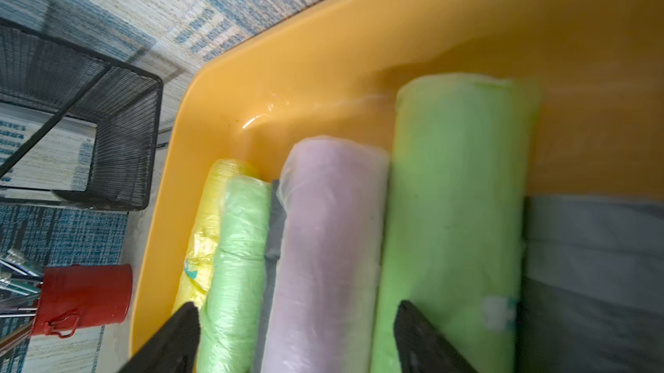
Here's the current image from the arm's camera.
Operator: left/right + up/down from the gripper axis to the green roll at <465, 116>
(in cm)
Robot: right: 6.3 cm / up: 6.0 cm
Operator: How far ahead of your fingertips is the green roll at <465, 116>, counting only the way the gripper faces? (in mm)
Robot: 34 mm
